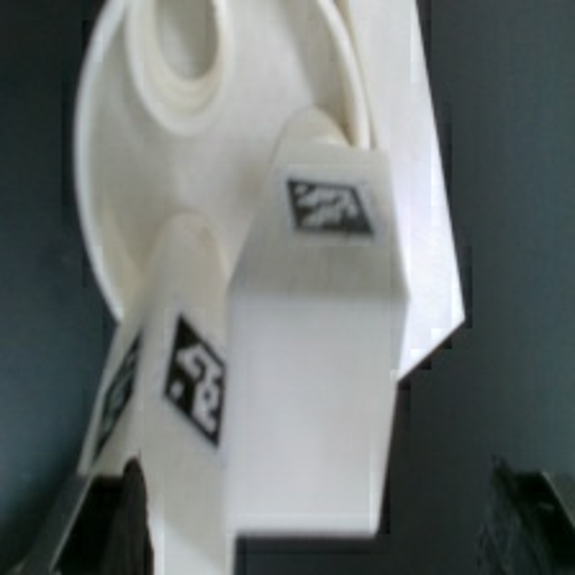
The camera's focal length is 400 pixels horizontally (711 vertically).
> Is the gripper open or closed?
Open
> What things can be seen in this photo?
White round part with a ring, white blocky pieces with printed markers, a flat white panel, dark gripper fingertips
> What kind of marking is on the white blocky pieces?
They have square black-and-white markers with blocky patterns inside, like printed tags.
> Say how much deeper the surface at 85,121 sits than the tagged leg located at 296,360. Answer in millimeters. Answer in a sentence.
It's 52 mm farther away.
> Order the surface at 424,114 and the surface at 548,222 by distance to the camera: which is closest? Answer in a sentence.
The surface at 424,114 is closest.
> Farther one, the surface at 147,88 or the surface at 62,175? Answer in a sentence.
The surface at 62,175, it's more distant.
